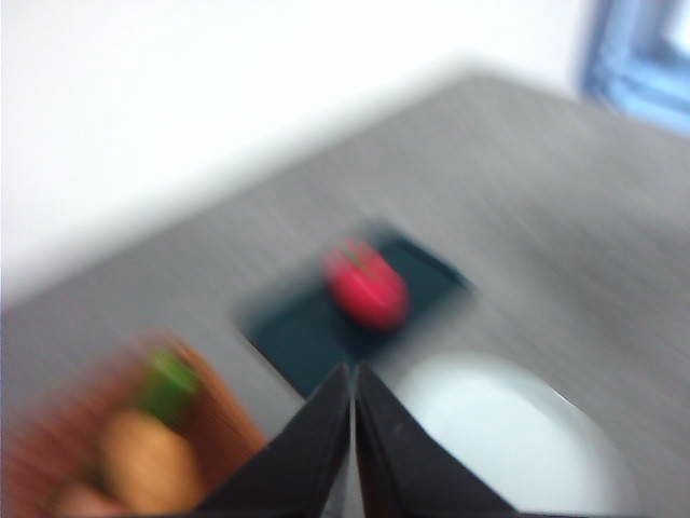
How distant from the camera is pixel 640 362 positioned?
1.765ft

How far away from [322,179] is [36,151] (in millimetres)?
398

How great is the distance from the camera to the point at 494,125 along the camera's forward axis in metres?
0.934

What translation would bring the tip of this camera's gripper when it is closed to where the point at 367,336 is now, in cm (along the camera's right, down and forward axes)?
(1.5, 5.9, 44.2)

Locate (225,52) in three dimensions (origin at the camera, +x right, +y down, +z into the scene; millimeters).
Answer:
(-189, -308, 730)

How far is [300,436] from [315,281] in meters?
0.552

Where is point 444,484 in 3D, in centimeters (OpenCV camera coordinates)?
(1.3, 3.3, 7.2)

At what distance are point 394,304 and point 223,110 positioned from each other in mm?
429

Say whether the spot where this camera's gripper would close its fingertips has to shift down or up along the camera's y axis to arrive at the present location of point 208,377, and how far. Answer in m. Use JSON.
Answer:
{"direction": "down", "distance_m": 0.079}

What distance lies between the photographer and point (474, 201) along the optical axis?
0.765 metres

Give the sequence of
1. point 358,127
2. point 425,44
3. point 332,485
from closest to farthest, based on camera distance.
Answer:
point 332,485
point 358,127
point 425,44

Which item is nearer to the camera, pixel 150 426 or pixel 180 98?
pixel 150 426

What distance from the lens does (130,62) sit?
0.642 metres

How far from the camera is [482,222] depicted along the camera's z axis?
0.727 meters

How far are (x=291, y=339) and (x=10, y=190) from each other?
1.328 ft

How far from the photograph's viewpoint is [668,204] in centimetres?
75.1

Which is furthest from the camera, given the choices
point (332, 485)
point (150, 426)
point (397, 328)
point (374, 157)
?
point (374, 157)

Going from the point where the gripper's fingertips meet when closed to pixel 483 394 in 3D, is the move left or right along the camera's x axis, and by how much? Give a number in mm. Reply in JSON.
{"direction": "right", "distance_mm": 133}

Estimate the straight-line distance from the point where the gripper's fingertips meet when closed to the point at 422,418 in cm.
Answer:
39.2

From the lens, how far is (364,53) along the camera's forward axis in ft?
3.021

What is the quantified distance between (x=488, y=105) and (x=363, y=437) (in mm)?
992

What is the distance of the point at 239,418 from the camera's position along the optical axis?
427 millimetres

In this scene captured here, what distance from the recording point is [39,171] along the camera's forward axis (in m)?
0.630

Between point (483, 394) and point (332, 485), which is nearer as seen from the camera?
point (332, 485)

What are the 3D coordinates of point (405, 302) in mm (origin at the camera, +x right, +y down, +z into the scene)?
(65, 54, 605)

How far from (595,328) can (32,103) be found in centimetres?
71.6
